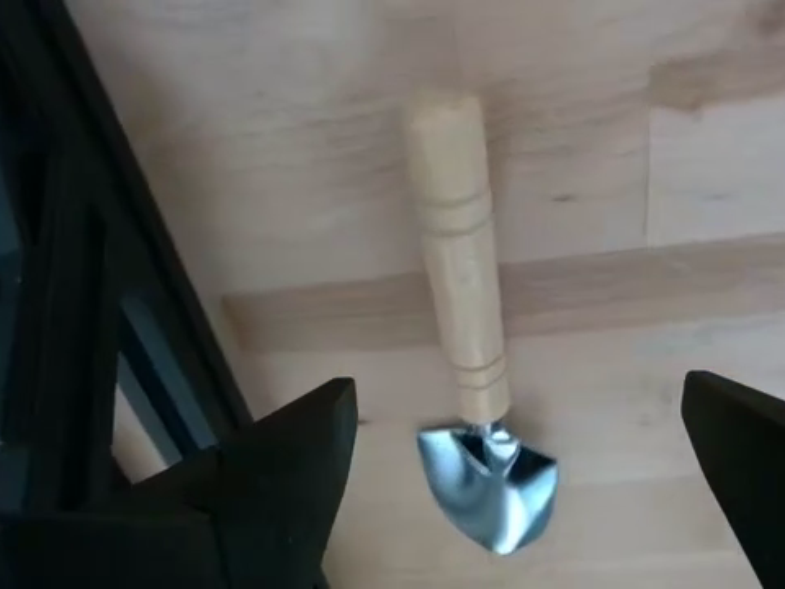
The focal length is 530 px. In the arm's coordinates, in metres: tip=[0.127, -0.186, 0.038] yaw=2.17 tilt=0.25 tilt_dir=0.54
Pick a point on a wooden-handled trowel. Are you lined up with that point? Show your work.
Wooden-handled trowel: pixel (460, 311)
Spot straight below the gripper: (504, 255)
Error right in the picture: about -0.013 m
Error up in the picture: about -0.010 m
Picture right, in the arm's axes = (cos(yaw), sin(yaw)) = (cos(2.17), sin(2.17)) = (-0.564, 0.826)
Picture up, in the arm's axes = (-sin(yaw), cos(yaw)) = (-0.826, -0.564)
Move = error right * picture right + error up * picture up = -0.013 * (-0.564, 0.826) + (-0.010) * (-0.826, -0.564) = (0.016, -0.005) m
Goal = tip + move = (0.127, -0.186) + (0.016, -0.005) = (0.143, -0.191) m
Distance to move = sqrt(0.016^2 + (-0.005)^2) = 0.017 m
Lined up (within 0.02 m)? 0.017 < 0.02, so yes
